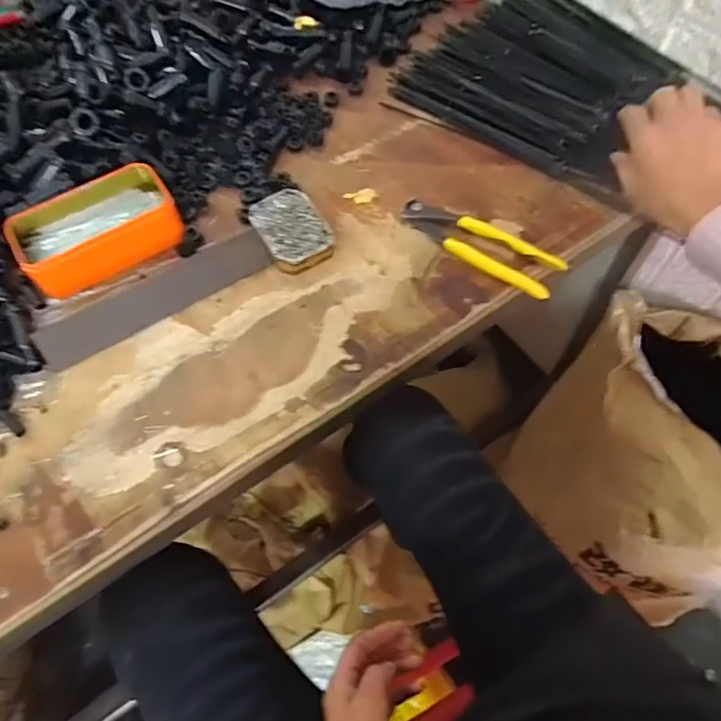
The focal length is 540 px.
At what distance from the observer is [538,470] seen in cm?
82.2

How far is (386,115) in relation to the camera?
619 mm

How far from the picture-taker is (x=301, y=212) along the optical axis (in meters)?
0.53

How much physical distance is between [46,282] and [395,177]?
1.174ft

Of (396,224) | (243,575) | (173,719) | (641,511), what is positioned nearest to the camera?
(173,719)

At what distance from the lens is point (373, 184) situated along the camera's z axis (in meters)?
0.57

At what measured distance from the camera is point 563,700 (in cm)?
42.5

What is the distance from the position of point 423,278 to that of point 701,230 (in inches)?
8.87

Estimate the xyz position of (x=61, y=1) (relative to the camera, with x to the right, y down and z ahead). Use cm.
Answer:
(-38.3, -46.0, 68.9)

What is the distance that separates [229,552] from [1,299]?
0.73 m

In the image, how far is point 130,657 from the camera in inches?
16.05

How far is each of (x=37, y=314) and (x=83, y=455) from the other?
0.15m

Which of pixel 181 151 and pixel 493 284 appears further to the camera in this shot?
pixel 181 151

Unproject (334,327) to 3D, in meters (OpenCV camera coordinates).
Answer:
(-0.023, -0.030, 0.487)

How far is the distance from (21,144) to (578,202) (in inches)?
21.85

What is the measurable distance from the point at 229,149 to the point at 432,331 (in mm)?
302

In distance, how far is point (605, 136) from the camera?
0.55 meters

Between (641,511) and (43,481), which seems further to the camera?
(641,511)

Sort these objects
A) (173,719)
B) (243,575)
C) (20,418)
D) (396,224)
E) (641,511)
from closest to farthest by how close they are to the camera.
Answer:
(173,719), (20,418), (396,224), (641,511), (243,575)

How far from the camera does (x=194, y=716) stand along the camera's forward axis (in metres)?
0.40

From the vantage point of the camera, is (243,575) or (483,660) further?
(243,575)

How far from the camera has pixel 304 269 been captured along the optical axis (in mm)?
516

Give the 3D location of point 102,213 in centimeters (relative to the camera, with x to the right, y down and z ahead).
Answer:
(-25.3, -14.5, 52.9)
